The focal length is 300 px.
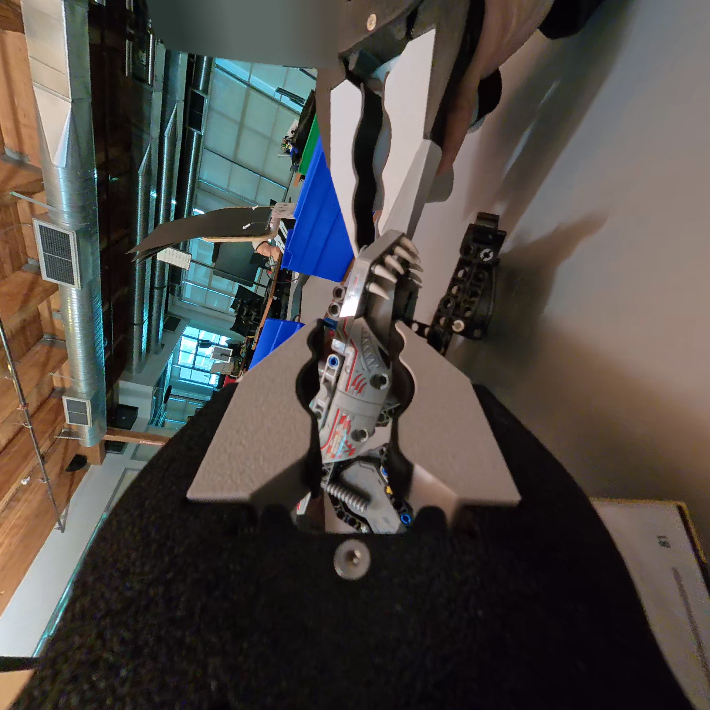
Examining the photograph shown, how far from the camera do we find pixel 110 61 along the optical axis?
3.585 meters

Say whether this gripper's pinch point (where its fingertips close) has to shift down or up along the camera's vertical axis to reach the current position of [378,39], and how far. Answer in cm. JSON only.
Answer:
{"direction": "up", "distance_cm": 14.0}

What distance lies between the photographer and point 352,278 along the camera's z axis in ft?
0.430

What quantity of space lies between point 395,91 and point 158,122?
6264 millimetres

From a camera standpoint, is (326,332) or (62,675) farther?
(326,332)

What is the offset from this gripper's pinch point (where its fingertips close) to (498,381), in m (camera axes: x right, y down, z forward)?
(0.078, 0.029, 0.010)

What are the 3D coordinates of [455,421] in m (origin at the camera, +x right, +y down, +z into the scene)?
(0.027, 0.018, 0.082)

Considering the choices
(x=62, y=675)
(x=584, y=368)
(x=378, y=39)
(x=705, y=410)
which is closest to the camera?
(x=62, y=675)

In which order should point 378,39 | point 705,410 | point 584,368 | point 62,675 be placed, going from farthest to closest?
point 378,39
point 584,368
point 705,410
point 62,675

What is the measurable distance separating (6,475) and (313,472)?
6.350 m

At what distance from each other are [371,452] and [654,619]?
4.86 inches

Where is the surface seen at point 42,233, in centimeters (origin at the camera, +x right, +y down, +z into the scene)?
(-303.5, -118.4, 289.5)

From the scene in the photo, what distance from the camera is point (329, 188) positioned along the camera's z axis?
0.421 m

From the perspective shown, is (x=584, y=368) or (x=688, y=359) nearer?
(x=688, y=359)

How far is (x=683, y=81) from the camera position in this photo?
0.392ft

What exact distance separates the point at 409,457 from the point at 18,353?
5831 mm

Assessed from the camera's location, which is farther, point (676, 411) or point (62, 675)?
point (676, 411)

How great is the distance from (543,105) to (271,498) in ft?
0.866

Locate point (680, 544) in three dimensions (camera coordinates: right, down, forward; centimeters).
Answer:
(9.5, 5.6, 8.7)

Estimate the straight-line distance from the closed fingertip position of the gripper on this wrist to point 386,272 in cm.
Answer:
3.5

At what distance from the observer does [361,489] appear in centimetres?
17.4

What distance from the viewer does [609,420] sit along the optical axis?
0.112 meters

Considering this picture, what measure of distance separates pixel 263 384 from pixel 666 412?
0.132m

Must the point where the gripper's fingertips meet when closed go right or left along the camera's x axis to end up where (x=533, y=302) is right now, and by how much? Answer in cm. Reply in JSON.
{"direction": "right", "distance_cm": 9.3}

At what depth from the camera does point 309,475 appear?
0.072 metres

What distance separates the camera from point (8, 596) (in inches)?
174.31

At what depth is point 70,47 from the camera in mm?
2263
